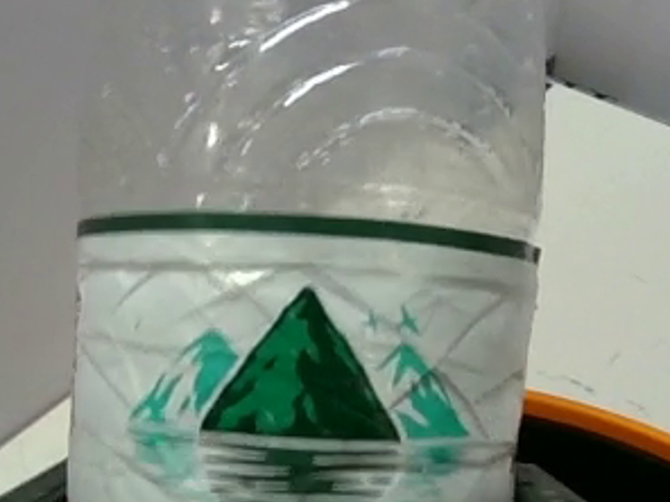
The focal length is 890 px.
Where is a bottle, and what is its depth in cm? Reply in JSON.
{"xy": [313, 163], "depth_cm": 10.7}
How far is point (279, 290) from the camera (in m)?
0.103
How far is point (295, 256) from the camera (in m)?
0.103
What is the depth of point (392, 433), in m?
0.106
